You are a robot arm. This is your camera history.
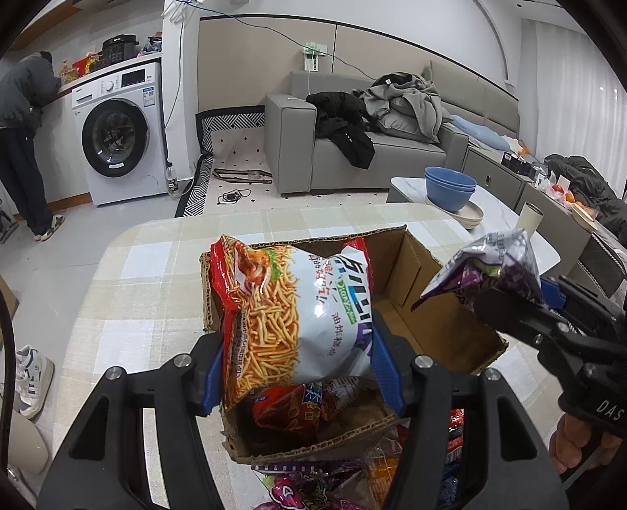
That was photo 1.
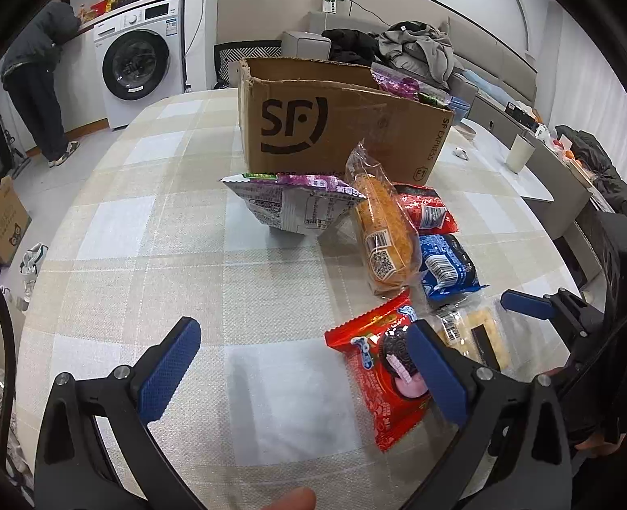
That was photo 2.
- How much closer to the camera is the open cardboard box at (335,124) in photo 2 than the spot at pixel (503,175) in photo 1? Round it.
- 108 cm
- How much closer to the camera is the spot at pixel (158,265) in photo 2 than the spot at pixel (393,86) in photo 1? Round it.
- 161 cm
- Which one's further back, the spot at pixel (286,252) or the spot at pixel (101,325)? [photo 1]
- The spot at pixel (101,325)
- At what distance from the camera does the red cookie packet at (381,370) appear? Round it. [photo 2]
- 13 cm
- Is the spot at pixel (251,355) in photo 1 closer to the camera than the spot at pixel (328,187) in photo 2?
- Yep
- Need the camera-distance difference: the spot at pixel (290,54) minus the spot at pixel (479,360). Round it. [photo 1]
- 153 cm
